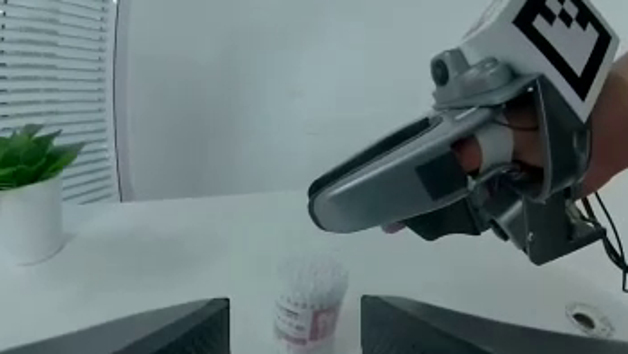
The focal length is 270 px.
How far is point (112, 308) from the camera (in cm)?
20.3
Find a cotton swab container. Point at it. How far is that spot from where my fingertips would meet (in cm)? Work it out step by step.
Where the fingertips would meet: at (325, 288), depth ≈ 11.0 cm
Cotton swab container: at (311, 306), depth ≈ 15.6 cm
Ahead = object depth - fingertip depth = 15.6 - 11.0 = 4.6 cm
Right of the fingertips ≈ -0.5 cm
Down from the fingertips ≈ 3.4 cm
Total distance = √(ahead² + right² + down²) = √(4.6² + (-0.5)² + 3.4²) = 5.7 cm
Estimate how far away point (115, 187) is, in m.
0.580
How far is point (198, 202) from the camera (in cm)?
46.8
